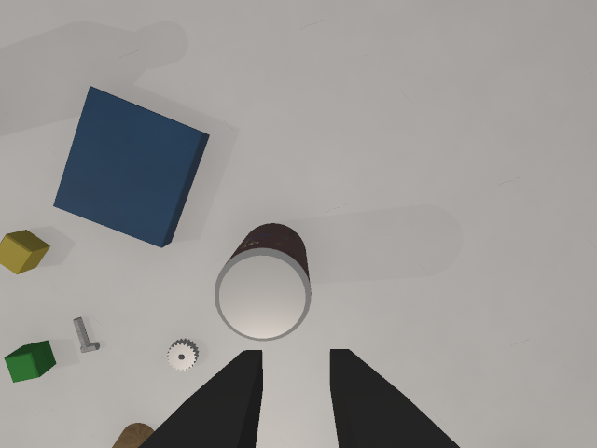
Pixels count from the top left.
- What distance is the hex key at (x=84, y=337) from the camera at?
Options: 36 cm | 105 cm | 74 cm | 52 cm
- 36 cm
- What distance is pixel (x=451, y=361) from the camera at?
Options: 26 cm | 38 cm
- 38 cm
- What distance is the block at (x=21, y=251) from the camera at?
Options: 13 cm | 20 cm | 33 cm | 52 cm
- 33 cm
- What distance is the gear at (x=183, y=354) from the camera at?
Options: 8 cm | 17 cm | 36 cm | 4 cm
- 36 cm
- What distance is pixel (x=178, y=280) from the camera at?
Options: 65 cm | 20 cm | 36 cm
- 36 cm
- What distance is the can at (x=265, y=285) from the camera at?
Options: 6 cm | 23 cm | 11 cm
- 23 cm
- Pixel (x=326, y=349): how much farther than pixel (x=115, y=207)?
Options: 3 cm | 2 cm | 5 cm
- 5 cm
